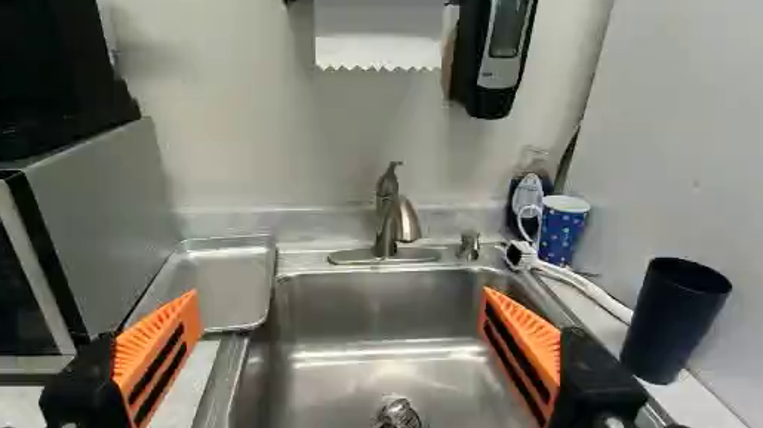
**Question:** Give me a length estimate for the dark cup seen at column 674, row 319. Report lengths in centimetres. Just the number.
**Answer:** 18.2

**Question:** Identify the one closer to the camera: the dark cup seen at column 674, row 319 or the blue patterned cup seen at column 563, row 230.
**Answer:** dark cup

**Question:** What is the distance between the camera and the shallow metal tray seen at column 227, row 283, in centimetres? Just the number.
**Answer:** 72.0

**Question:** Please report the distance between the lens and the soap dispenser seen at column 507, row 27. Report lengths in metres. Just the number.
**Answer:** 0.637

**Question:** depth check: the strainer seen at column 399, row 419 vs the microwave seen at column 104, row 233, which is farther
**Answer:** strainer

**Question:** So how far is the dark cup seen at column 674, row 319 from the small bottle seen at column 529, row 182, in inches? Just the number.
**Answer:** 15.5

